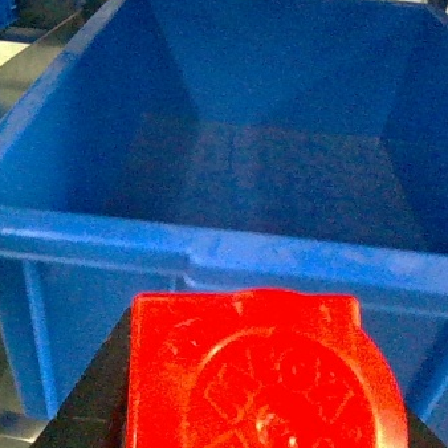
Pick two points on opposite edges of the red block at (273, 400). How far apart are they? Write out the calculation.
True size: about 3.3 cm
Opposite edges: (129, 400), (402, 400)
Size in the image = 402 - 129 = 273 px
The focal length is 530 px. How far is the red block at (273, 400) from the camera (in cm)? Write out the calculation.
Distance = focal length * true size / size in the image = 530 * 3.3 / 273 = 6.4 cm
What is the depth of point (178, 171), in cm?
59.7
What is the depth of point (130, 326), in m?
0.08
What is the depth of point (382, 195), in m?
0.58
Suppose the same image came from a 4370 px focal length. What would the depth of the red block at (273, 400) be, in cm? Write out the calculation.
Distance = focal length * true size / size in the image = 4370 * 3.3 / 273 = 52.8 cm
